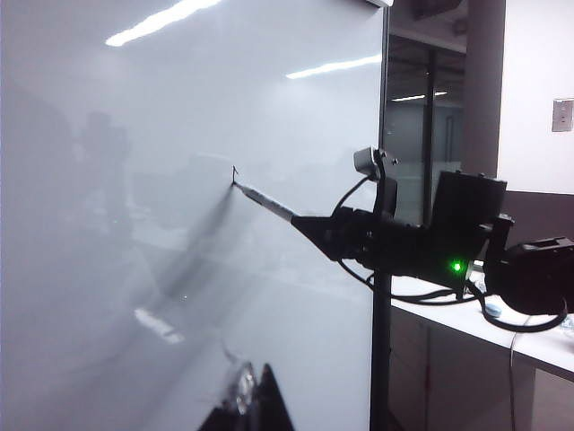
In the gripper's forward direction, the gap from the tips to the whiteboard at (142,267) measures 12.7 inches.
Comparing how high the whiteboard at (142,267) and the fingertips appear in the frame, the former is higher.
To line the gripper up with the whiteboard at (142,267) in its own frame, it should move 6.8 inches to the left and 8.0 inches down.
